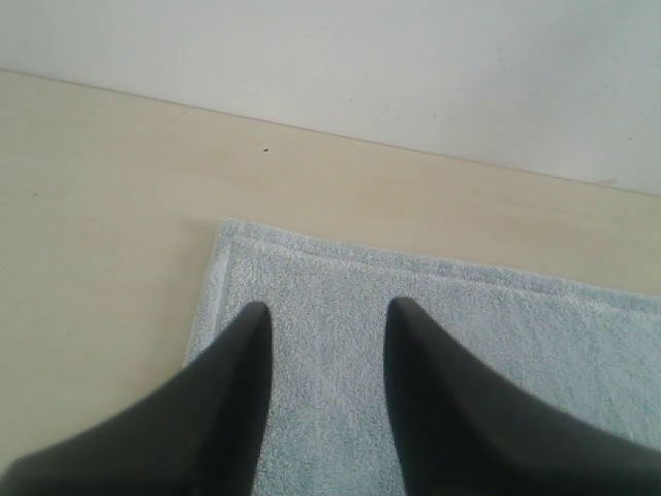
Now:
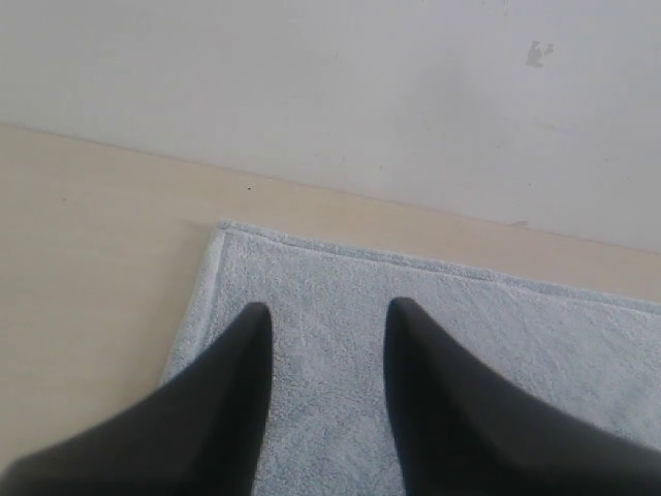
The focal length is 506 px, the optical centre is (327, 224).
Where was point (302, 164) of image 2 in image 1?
[331, 115]
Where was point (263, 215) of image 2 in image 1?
[281, 202]
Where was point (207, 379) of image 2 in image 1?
on the gripper
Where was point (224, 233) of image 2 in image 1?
[230, 242]
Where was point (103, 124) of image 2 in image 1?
[81, 67]
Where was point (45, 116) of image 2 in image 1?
[10, 57]
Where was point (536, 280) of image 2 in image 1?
[619, 288]
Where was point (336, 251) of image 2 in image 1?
[368, 261]
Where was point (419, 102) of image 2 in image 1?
[493, 41]
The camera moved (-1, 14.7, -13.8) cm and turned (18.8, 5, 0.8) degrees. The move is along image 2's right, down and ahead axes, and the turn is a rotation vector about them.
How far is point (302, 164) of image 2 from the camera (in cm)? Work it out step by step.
Same point in image 1: (331, 115)
Lens distortion: small
Without the rotation = (331, 115) rotated by (-18.8, -5, -0.8) degrees = (286, 283)
Disparity in y = 283 - 164 = 119 px
Pixels from centre = 283 - 224 = 59 px
Depth = (focal length · move down - pixels from centre · move ahead) / disparity = (506 · 14.7 - 59 · (-13.8)) / 119 = (7438.2 - (-814.2)) / 119 = 8252.4 / 119 = 69.3 cm
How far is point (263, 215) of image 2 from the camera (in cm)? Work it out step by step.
Same point in image 1: (281, 202)
Lens distortion: small
Without the rotation = (281, 202) rotated by (-18.8, -5, -0.8) degrees = (234, 374)
Disparity in y = 374 - 215 = 159 px
Pixels from centre = 374 - 224 = 150 px
Depth = (focal length · move down - pixels from centre · move ahead) / disparity = (506 · 14.7 - 150 · (-13.8)) / 159 = (7438.2 - (-2070)) / 159 = 9508.2 / 159 = 59.8 cm
